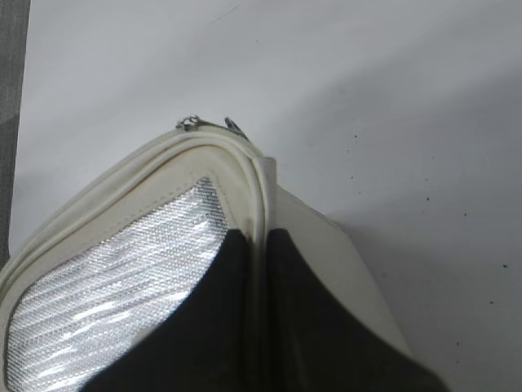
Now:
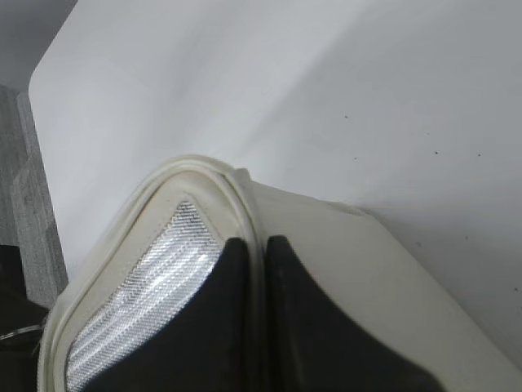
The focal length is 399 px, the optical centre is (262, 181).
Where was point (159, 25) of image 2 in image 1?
out of view
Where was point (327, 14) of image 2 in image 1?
[377, 43]
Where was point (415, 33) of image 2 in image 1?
[452, 96]
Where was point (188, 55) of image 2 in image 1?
[224, 22]
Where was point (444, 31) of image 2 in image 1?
[480, 105]
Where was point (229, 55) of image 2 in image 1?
[267, 41]
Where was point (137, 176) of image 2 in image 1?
[127, 120]
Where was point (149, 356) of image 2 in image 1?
on the gripper
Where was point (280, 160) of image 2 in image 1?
[281, 161]
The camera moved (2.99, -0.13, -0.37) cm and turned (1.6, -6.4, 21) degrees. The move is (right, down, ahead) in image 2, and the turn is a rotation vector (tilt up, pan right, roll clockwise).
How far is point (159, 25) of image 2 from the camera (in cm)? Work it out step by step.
In image 1: out of view, so can't triangulate
Estimated depth ≈ 43.4 cm
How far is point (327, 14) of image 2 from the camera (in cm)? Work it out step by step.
In image 1: (377, 43)
Lens distortion: small
Without the rotation = (377, 43) rotated by (-1.6, 6.4, -21) degrees = (367, 10)
Parallax in x = 367 - 327 = 40 px
Pixels from centre = 367 - 262 = 105 px
Depth = (focal length × move right - pixels from centre × move ahead) / parallax = (399 × 2.99 - 105 × (-0.37)) / 40 = (1193.01 - (-38.85)) / 40 = 1231.86 / 40 = 30.8 cm
